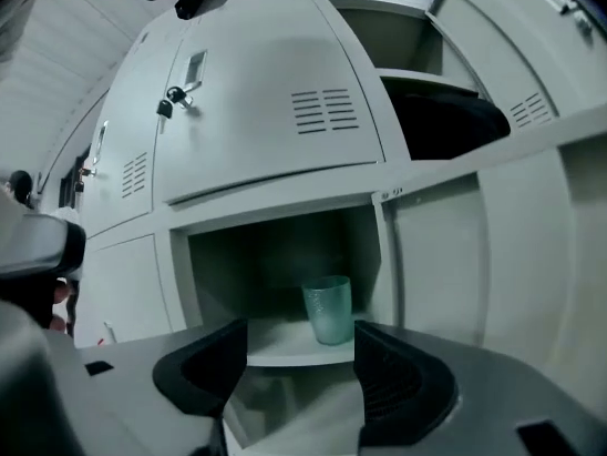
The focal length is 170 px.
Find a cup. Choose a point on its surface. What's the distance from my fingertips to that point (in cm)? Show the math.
Where the fingertips would meet: at (285, 318), depth: about 10.7 cm
Cup: at (330, 310), depth: about 23.0 cm
Ahead = object depth - fingertip depth = 23.0 - 10.7 = 12.3 cm
Right of the fingertips: about 5.8 cm
Down from the fingertips: about 4.9 cm
Total distance = sqrt(ahead^2 + right^2 + down^2) = sqrt(12.3^2 + 5.8^2 + 4.9^2) = 14.5 cm
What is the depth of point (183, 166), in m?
0.165
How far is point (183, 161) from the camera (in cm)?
16.6
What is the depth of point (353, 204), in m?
0.161
